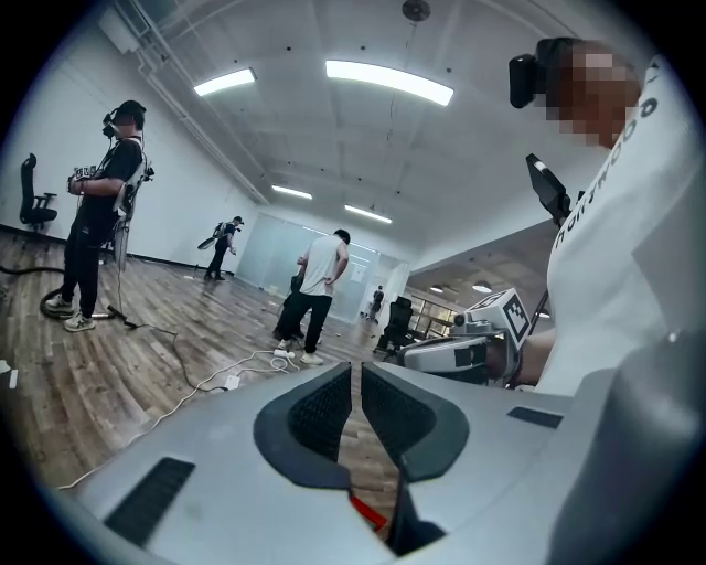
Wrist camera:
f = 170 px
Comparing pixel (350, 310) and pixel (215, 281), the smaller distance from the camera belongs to pixel (215, 281).
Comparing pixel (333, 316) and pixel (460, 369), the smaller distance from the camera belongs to pixel (460, 369).
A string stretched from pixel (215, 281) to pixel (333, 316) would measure 3.2 m.
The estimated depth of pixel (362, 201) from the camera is 4.7 m.
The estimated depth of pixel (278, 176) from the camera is 4.5 m.
